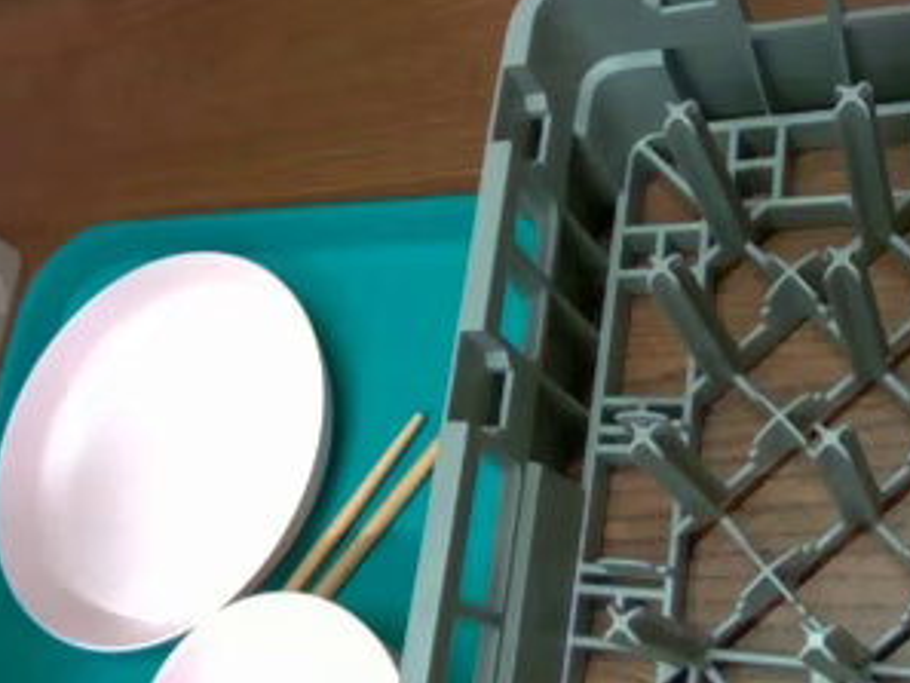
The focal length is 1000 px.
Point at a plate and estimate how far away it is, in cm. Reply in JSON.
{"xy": [166, 427], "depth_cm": 47.0}
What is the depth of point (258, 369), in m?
0.458
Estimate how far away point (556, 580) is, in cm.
34.5
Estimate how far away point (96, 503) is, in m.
0.471
